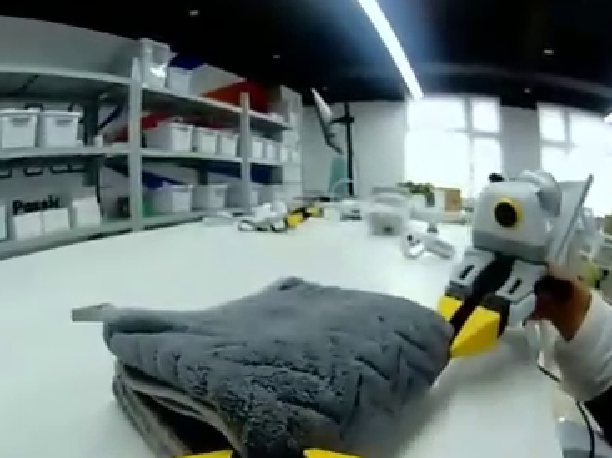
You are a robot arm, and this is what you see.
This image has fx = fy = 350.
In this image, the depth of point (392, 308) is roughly 21cm.
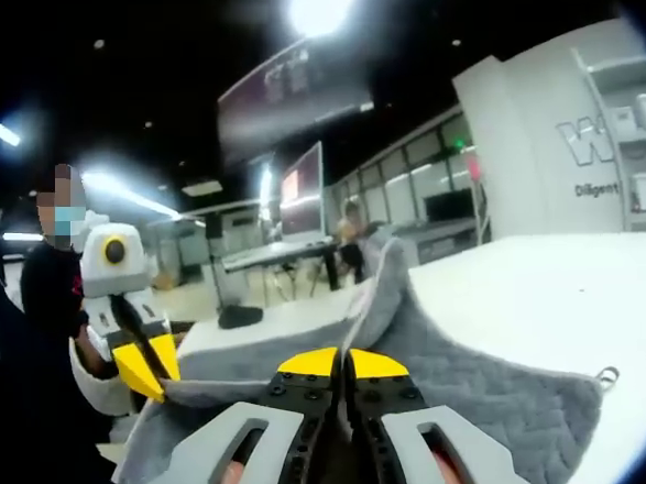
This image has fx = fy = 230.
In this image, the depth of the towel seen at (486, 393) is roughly 12cm.
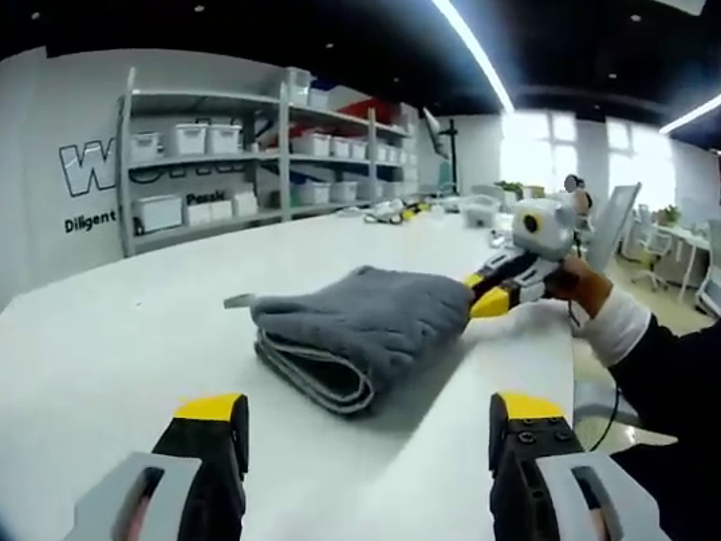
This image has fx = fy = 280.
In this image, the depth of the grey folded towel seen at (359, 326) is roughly 20cm.
